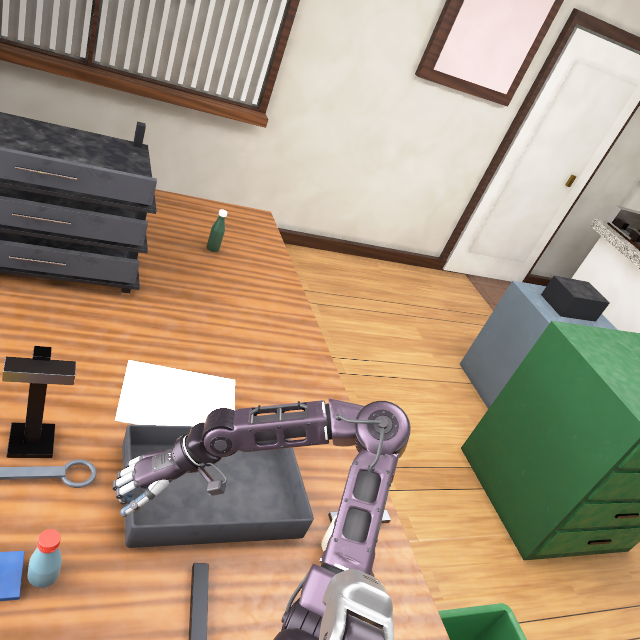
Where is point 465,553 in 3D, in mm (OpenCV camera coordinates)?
(688, 1103, 2810)

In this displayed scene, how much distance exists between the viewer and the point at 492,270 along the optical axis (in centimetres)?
540.9

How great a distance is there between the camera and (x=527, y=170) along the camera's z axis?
4780mm

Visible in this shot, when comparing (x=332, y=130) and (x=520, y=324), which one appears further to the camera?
(x=332, y=130)

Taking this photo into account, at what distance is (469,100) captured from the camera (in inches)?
171.36

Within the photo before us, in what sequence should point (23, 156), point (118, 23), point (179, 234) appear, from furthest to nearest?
1. point (118, 23)
2. point (179, 234)
3. point (23, 156)

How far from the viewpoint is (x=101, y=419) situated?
1589 millimetres

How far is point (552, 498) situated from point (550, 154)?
300.7cm

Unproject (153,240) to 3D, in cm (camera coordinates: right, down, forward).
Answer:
(-66.5, -31.7, 237.4)

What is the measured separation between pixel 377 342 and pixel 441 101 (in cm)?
182.6

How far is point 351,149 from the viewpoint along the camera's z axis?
4.346 metres

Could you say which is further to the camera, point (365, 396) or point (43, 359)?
point (365, 396)

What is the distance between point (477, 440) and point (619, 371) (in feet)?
2.858

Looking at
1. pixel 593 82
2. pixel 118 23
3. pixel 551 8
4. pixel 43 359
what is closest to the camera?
pixel 43 359

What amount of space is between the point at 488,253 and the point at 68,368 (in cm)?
448.9

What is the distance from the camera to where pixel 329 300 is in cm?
419.7

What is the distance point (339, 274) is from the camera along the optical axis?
4.551 m

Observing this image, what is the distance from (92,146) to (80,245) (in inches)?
13.59

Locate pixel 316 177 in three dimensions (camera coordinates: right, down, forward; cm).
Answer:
(-2.6, -105.8, 441.4)

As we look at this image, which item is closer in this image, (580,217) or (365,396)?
(365,396)

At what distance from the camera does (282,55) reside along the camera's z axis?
12.261 ft

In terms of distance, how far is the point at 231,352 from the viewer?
1995 millimetres

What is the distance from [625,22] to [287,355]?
3926 millimetres
